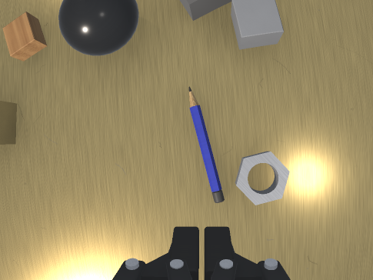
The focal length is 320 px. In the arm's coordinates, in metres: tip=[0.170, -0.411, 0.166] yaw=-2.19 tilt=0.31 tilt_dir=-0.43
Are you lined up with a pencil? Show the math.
Pencil: pixel (205, 149)
Going straight down, the gripper lands at: (211, 193)
Error right in the image ≈ -0.005 m
Error up in the image ≈ 0.038 m
Image right, in the arm's axes = (cos(yaw), sin(yaw)) = (cos(-2.19), sin(-2.19)) = (-0.580, -0.814)
Image up, in the arm's axes = (-sin(yaw), cos(yaw)) = (0.814, -0.580)
Move = error right × image right + error up × image up = -0.005 × (-0.580, -0.814) + 0.038 × (0.814, -0.580) = (0.034, -0.018) m
New position = tip + move = (0.170, -0.411) + (0.034, -0.018) = (0.204, -0.429) m
Distance to move = √(0.034² + (-0.018)²) = 0.038 m
Lined up (within 0.02 m)? 0.038 ≥ 0.02, so no
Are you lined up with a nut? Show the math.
Nut: pixel (276, 184)
Going straight down, the gripper lands at: (211, 193)
Error right in the image ≈ 0.053 m
Error up in the image ≈ 0.011 m
Image right, in the arm's axes = (cos(yaw), sin(yaw)) = (cos(-2.19), sin(-2.19)) = (-0.580, -0.814)
Image up, in the arm's axes = (-sin(yaw), cos(yaw)) = (0.814, -0.580)
Move = error right × image right + error up × image up = 0.053 × (-0.580, -0.814) + 0.011 × (0.814, -0.580) = (-0.022, -0.050) m
New position = tip + move = (0.170, -0.411) + (-0.022, -0.050) = (0.148, -0.461) m
Distance to move = √((-0.022)² + (-0.050)²) = 0.055 m
Lined up (within 0.02 m)? 0.055 ≥ 0.02, so no
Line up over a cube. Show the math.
Cube: pixel (256, 22)
Going straight down, the gripper lands at: (211, 193)
Error right in the image ≈ 0.037 m
Error up in the image ≈ 0.137 m
Image right, in the arm's axes = (cos(yaw), sin(yaw)) = (cos(-2.19), sin(-2.19)) = (-0.580, -0.814)
Image up, in the arm's axes = (-sin(yaw), cos(yaw)) = (0.814, -0.580)
Move = error right × image right + error up × image up = 0.037 × (-0.580, -0.814) + 0.137 × (0.814, -0.580) = (0.090, -0.110) m
New position = tip + move = (0.170, -0.411) + (0.090, -0.110) = (0.260, -0.521) m
Distance to move = √(0.090² + (-0.110)²) = 0.142 m
Lined up to begin with (within 0.02 m)? 0.142 ≥ 0.02, so no
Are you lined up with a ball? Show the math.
Ball: pixel (97, 24)
Going straight down, the gripper lands at: (211, 193)
Error right in the image ≈ -0.080 m
Error up in the image ≈ 0.132 m
Image right, in the arm's axes = (cos(yaw), sin(yaw)) = (cos(-2.19), sin(-2.19)) = (-0.580, -0.814)
Image up, in the arm's axes = (-sin(yaw), cos(yaw)) = (0.814, -0.580)
Move = error right × image right + error up × image up = -0.080 × (-0.580, -0.814) + 0.132 × (0.814, -0.580) = (0.154, -0.011) m
New position = tip + move = (0.170, -0.411) + (0.154, -0.011) = (0.324, -0.422) m
Distance to move = √(0.154² + (-0.011)²) = 0.154 m
Lined up (within 0.02 m)? 0.154 ≥ 0.02, so no
